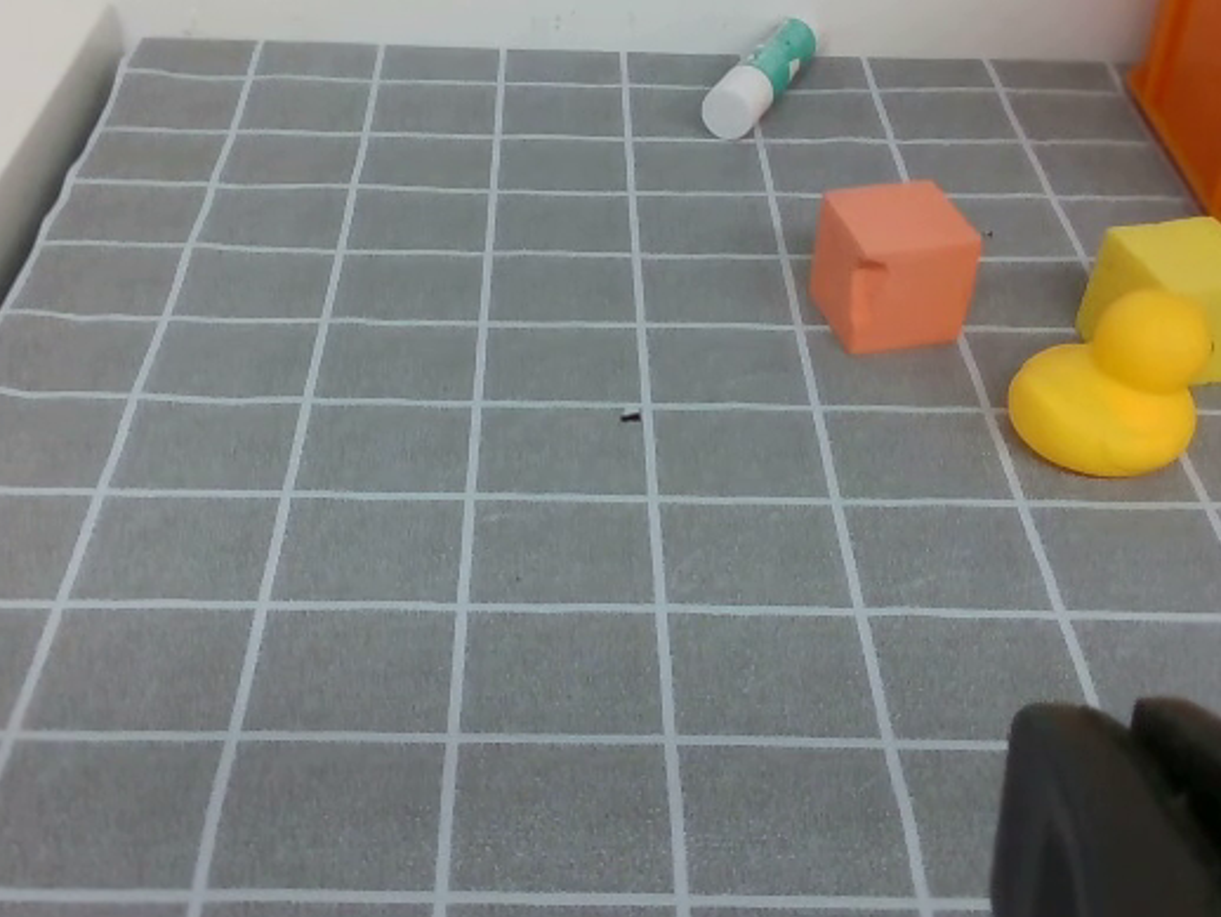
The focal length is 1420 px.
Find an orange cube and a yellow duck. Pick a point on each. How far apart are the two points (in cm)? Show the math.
Orange cube: at (899, 253), depth ≈ 40.7 cm
Yellow duck: at (1101, 404), depth ≈ 38.2 cm
Gap in the image plane ≈ 6.5 cm
Depth gap = 40.7 − 38.2 = 2.5 cm
Distance = √(gap in the image plane² + depth gap²) = √(6.5² + 2.5²) = 7.0 cm
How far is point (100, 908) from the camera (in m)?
0.285
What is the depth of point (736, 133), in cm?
53.1
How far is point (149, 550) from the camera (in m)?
0.362
